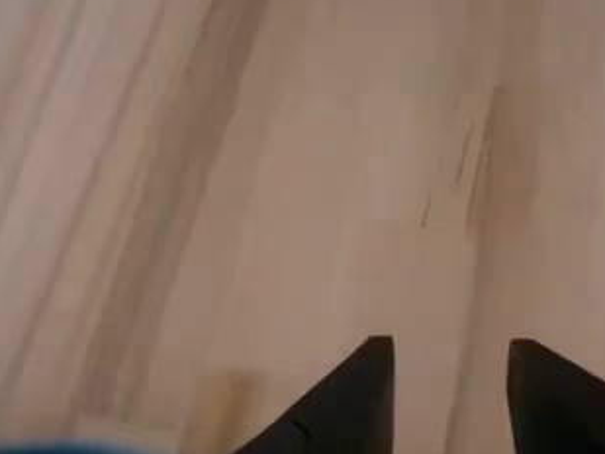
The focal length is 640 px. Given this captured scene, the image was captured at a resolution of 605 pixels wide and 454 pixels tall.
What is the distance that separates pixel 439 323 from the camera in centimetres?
22.7

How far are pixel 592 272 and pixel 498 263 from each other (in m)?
0.035

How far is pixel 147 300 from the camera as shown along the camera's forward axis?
256mm

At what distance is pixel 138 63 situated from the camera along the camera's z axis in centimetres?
30.6

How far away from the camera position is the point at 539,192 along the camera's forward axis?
23.9 cm

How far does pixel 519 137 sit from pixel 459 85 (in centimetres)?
3.6

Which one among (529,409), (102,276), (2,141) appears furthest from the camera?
(2,141)

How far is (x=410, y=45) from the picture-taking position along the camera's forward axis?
0.280 metres

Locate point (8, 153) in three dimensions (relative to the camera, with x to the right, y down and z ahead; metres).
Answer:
(-0.125, -0.031, 0.299)

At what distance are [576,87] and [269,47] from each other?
0.446ft

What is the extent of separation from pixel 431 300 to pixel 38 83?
0.206 m

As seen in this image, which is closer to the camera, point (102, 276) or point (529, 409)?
point (529, 409)

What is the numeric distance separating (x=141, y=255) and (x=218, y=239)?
3.1 cm

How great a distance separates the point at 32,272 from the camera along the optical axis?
0.272 m

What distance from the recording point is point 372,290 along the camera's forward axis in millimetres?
238

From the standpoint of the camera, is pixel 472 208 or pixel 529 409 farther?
pixel 472 208

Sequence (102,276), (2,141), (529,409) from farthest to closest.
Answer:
(2,141), (102,276), (529,409)

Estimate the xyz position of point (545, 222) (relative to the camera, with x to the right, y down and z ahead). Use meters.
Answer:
(0.094, -0.002, 0.234)

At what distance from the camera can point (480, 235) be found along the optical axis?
0.779 feet

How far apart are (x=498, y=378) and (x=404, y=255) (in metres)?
0.058

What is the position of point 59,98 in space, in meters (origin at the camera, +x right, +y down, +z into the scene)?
(-0.106, -0.056, 0.306)

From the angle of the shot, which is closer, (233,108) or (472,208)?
(472,208)

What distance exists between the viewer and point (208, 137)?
11.07 inches
